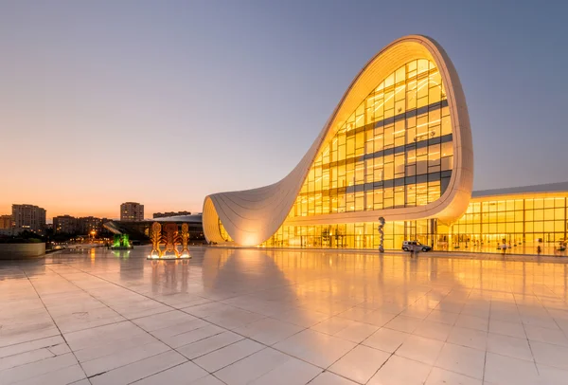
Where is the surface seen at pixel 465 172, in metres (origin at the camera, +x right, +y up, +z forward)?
(20.06, 2.25, 30.83)

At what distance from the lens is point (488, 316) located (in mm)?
7195

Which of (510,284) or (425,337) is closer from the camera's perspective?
(425,337)

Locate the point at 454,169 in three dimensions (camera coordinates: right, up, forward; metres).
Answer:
(18.99, 2.58, 30.97)

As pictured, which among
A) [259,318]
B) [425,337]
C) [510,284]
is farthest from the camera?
[510,284]

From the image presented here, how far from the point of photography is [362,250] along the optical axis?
35.5 metres

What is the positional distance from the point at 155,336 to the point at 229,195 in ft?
181

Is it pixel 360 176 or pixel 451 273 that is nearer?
pixel 451 273

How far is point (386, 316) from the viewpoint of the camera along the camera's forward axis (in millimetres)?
7129

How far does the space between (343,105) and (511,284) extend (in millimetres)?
34807

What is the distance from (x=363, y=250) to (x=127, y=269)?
27128 mm

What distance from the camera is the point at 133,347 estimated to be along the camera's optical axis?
5250mm

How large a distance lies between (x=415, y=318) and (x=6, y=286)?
597 inches

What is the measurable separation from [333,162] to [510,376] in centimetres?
4235

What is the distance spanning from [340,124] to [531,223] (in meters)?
37.1

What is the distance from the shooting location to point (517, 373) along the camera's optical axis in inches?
169

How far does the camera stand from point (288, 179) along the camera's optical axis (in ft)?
171

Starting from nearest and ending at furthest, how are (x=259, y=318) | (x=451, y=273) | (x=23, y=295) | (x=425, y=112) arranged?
(x=259, y=318) → (x=23, y=295) → (x=451, y=273) → (x=425, y=112)

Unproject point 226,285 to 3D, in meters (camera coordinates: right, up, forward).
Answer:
(-2.36, -3.84, 11.48)

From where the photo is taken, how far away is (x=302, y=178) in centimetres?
4634

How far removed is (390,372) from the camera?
4.29m

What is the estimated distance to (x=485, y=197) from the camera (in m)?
47.8

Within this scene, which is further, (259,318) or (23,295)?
(23,295)
